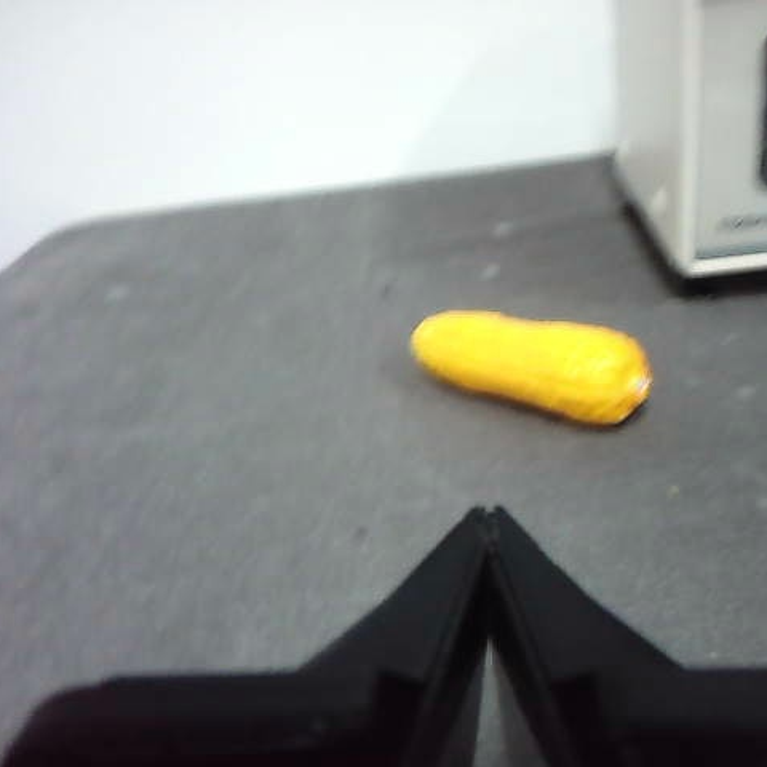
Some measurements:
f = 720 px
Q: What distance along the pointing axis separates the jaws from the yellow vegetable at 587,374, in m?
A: Approx. 0.208 metres.
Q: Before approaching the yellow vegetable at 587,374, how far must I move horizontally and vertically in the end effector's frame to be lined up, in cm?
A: Go 4.5 centimetres right and 4.1 centimetres down.
